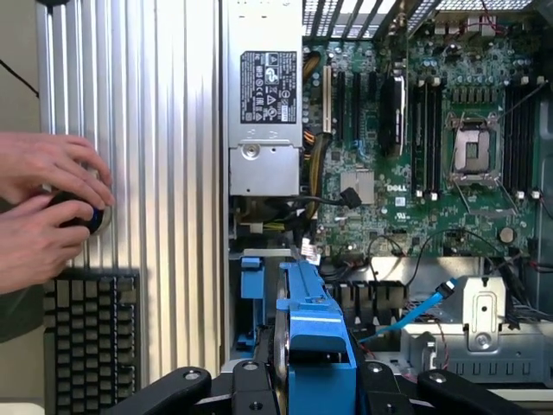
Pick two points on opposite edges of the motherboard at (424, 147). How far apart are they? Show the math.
Actual size ≈ 28.2 cm
Opposite edges: (424, 30), (424, 242)
Apparent size = 242 - 30 = 212 px
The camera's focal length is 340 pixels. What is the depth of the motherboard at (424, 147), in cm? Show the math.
Depth = focal length · actual size / apparent size = 340 · 28.2 / 212 = 45.2 cm
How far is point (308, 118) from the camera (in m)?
0.453
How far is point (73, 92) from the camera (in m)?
0.473
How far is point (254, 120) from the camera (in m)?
0.306
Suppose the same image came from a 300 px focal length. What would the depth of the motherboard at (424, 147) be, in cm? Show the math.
Depth = focal length · actual size / apparent size = 300 · 28.2 / 212 = 39.9 cm
